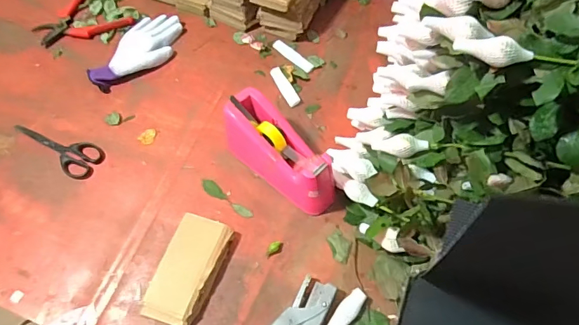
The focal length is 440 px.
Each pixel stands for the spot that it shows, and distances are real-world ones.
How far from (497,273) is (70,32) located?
2.797 feet

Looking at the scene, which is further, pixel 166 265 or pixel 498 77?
pixel 166 265

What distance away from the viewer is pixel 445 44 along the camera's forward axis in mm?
534

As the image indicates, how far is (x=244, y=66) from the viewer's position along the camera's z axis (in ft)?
2.77

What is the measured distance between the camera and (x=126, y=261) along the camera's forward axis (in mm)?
660

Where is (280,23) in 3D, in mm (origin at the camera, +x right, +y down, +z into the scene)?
(-16, -262, 838)

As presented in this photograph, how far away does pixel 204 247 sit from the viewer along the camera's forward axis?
64.0cm

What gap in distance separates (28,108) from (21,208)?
0.637 feet

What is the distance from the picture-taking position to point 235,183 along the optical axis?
718 millimetres

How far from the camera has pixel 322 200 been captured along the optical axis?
664mm

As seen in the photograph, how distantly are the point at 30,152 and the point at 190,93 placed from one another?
28.2cm

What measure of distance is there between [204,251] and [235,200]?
100 mm

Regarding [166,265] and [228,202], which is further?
[228,202]

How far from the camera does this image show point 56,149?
0.74 metres

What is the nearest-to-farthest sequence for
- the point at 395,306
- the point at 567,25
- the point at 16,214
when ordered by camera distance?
1. the point at 567,25
2. the point at 395,306
3. the point at 16,214

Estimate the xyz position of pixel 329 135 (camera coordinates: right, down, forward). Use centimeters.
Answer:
(6.9, -4.7, 77.1)

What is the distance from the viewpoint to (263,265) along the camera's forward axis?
2.158ft

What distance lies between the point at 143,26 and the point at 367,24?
0.45 m

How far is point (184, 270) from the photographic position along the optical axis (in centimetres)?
63.0

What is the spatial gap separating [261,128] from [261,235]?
0.536ft

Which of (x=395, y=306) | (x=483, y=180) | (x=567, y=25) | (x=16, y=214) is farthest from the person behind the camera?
(x=16, y=214)

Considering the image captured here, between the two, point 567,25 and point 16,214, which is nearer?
point 567,25

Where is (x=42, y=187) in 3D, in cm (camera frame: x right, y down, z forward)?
(-39.7, 4.0, 71.4)
